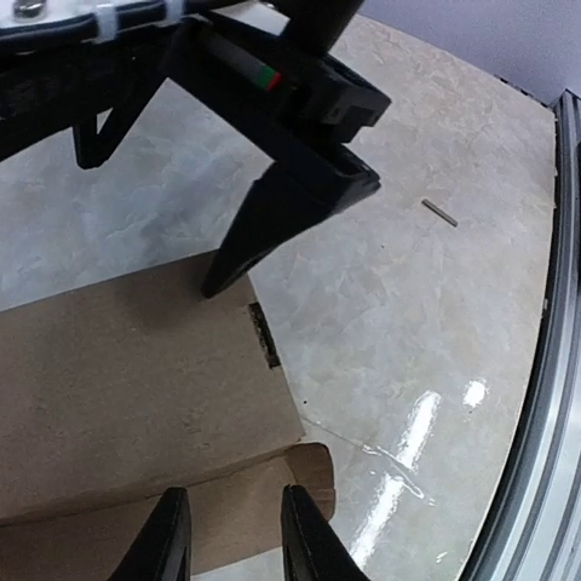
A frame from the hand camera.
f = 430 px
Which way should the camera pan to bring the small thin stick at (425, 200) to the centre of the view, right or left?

Right

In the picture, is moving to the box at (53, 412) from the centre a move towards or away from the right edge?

Away from

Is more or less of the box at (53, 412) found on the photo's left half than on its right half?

More

